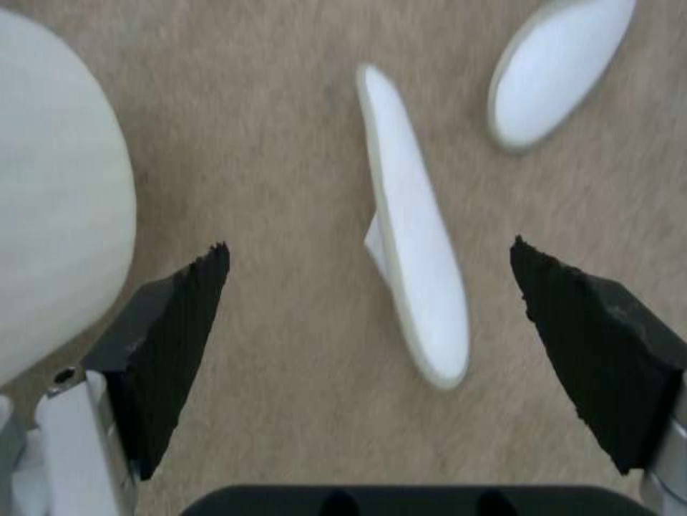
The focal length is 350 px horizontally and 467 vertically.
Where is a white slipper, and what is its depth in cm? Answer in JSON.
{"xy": [406, 241], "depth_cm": 31.5}
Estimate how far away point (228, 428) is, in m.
0.328
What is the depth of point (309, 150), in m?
0.394
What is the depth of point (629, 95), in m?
0.422
